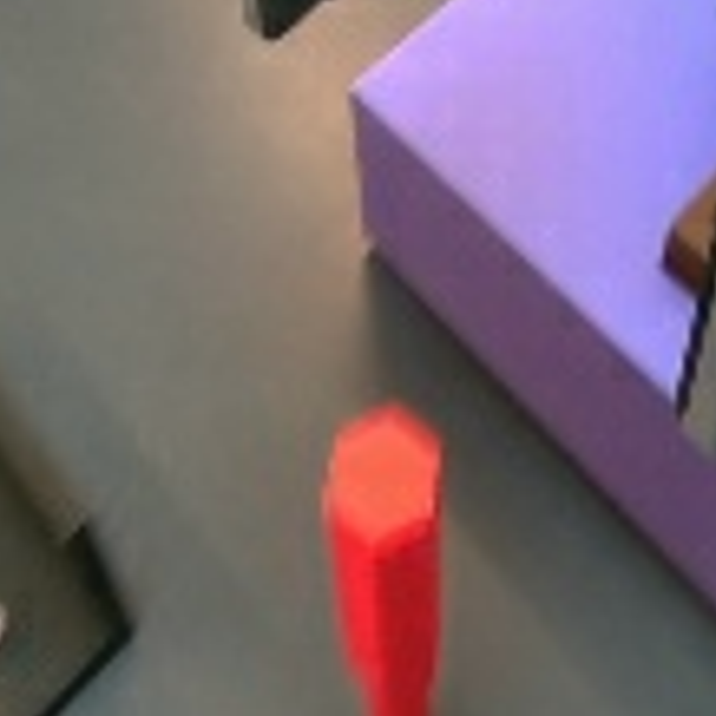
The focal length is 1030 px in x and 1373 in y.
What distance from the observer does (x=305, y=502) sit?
0.31m

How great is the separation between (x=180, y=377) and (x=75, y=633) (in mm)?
71

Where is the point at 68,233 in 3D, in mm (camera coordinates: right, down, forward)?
(-99, -32, 362)

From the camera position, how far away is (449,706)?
0.27 meters

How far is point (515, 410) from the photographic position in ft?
1.03

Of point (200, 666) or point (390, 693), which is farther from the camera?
point (200, 666)

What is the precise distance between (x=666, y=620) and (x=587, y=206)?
0.09 metres

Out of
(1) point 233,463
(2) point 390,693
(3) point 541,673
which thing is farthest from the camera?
(1) point 233,463

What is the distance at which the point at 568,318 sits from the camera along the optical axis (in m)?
0.27

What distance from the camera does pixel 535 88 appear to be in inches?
11.87

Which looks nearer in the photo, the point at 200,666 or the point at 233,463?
the point at 200,666

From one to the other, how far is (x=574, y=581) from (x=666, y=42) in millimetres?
126

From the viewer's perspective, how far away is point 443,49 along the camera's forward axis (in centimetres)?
31.2

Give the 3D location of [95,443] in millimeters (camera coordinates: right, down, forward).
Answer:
(-80, 20, 321)

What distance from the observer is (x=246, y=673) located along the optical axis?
283 millimetres

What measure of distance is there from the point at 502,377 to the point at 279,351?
72 millimetres

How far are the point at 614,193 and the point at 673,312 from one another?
34 millimetres

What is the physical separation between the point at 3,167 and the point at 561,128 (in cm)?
20.4

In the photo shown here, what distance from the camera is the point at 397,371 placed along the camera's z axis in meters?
0.33

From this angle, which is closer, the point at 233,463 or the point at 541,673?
the point at 541,673

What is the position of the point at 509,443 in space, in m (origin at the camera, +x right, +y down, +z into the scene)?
(0.046, 0.020, 0.309)

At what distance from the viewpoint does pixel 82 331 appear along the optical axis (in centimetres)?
34.2

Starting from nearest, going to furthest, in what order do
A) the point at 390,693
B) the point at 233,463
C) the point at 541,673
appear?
the point at 390,693, the point at 541,673, the point at 233,463
